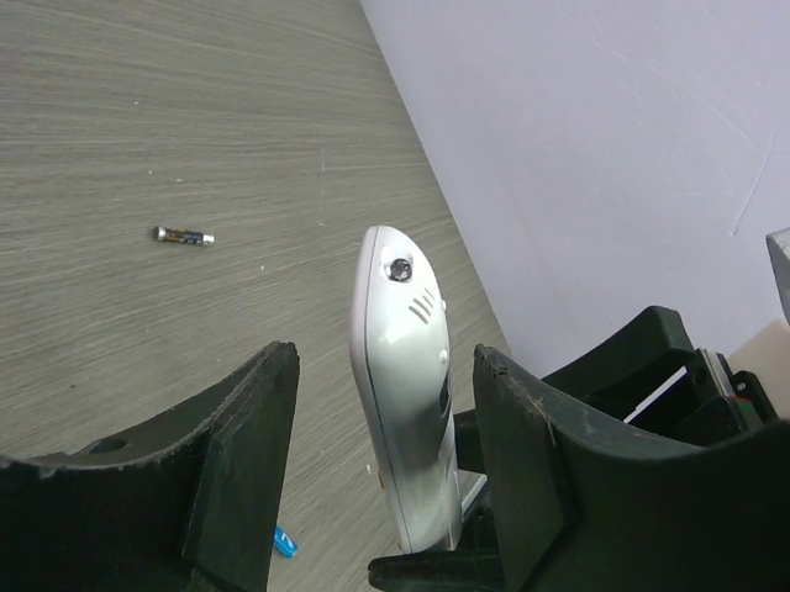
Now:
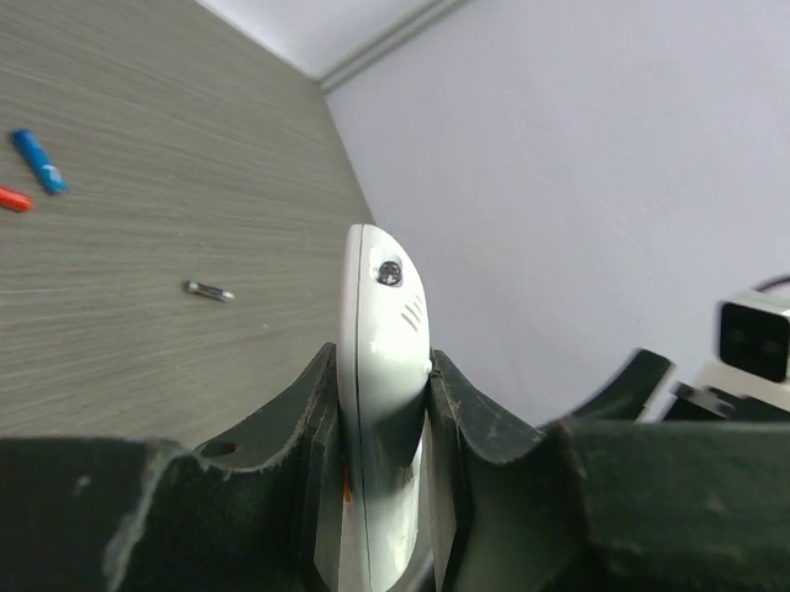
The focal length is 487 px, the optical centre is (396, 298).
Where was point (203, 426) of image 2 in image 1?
[179, 390]
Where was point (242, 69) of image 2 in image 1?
out of view
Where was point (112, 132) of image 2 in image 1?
[50, 55]
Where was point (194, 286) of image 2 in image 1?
[163, 234]
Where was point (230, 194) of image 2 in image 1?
[216, 115]
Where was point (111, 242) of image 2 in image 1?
[54, 192]
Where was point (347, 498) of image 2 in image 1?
moved
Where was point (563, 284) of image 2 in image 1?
[639, 191]
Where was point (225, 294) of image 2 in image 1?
[206, 238]
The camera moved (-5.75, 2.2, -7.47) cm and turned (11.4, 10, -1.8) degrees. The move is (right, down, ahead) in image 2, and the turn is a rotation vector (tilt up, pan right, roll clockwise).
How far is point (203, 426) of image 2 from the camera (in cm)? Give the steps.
Match in image 1: (179, 390)
Lens distortion: small
With the camera's turn undone = (179, 390) rotated by (-11.4, -10, 1.8) degrees = (43, 502)
Parallax in x = 43 - 203 = -160 px
Pixels from centre = 43 - 396 = -353 px
Depth = (focal length × move right - pixels from centre × move ahead) / parallax = (487 × (-5.75) - (-353) × (-7.47)) / (-160) = (-2800.25 - 2636.91) / (-160) = -5437.16 / (-160) = 34.0 cm
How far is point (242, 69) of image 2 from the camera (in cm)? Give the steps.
Match in image 1: out of view, so can't triangulate
Depth by eye ≈ 60.8 cm
